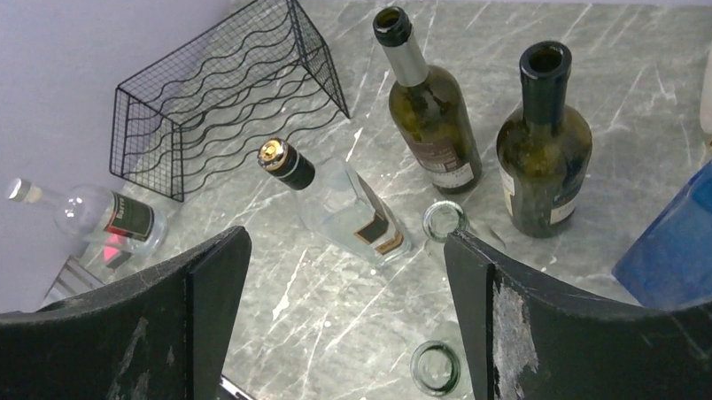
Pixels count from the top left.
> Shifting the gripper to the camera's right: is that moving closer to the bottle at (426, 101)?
yes
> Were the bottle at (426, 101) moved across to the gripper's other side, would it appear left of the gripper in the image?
yes
